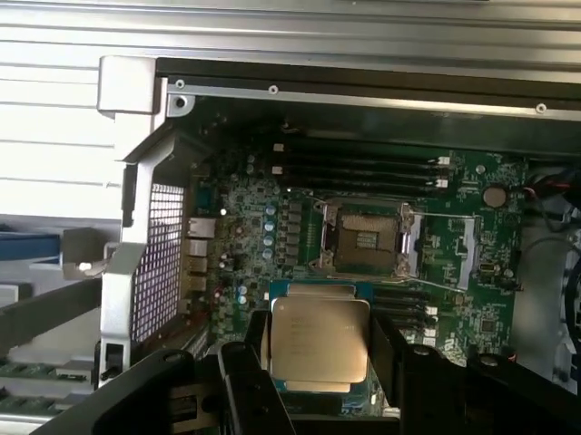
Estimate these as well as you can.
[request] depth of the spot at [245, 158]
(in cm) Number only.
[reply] 34.5
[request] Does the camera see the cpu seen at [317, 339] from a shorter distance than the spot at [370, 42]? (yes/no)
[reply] yes
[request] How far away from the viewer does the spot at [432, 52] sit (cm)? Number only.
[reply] 34.8
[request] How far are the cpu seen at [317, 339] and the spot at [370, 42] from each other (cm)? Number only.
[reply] 31.7
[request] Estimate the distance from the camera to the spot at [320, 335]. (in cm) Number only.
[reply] 13.9
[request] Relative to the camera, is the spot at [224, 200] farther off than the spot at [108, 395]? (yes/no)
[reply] yes
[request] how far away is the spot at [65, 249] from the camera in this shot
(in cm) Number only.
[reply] 33.5
